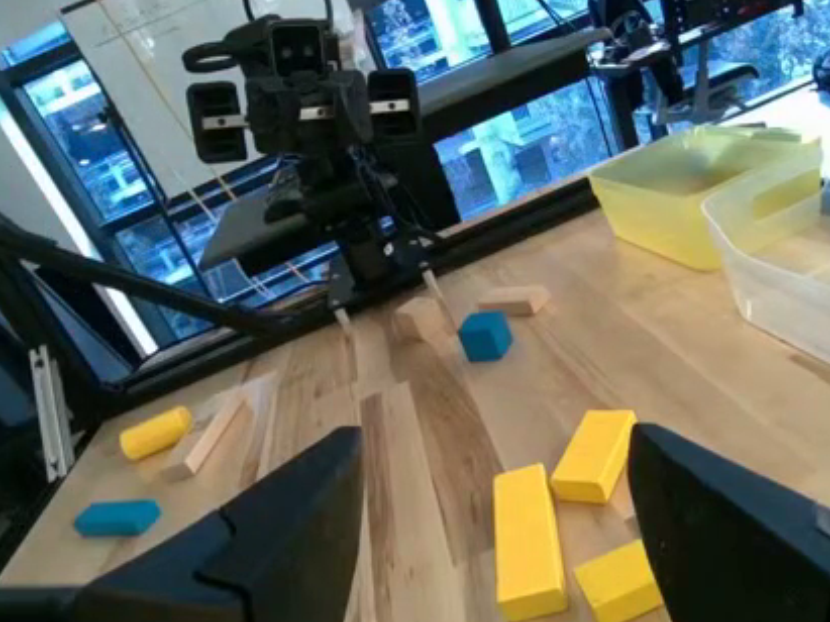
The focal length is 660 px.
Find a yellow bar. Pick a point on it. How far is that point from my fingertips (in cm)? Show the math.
Where the fingertips would meet: pixel (506, 450), depth ≈ 10.9 cm
Yellow bar: pixel (532, 566), depth ≈ 30.0 cm
Forward = object depth - fingertip depth = 30.0 - 10.9 = 19.1 cm
Right of the fingertips ≈ 3.1 cm
Down from the fingertips ≈ 8.6 cm
Distance = √(forward² + right² + down²) = √(19.1² + 3.1² + 8.6²) = 21.2 cm
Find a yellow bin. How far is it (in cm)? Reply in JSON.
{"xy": [723, 152], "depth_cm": 64.1}
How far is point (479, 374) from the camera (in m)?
0.51
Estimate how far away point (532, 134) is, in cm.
333.1
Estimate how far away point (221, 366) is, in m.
0.75
